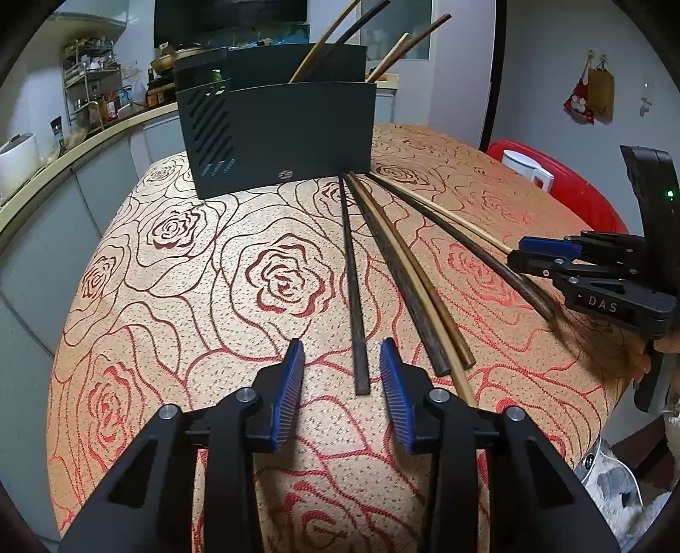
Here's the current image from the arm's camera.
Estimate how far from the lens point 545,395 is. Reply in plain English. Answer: Somewhere near 0.11 metres.
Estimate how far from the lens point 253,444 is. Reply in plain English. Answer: Somewhere near 0.06 metres.
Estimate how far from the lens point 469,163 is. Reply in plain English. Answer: Somewhere near 0.37 metres.
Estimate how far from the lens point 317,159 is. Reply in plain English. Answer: Somewhere near 0.27 metres.
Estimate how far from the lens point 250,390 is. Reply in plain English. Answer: Somewhere near 0.08 metres.
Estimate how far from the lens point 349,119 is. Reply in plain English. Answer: Somewhere near 0.25 metres.
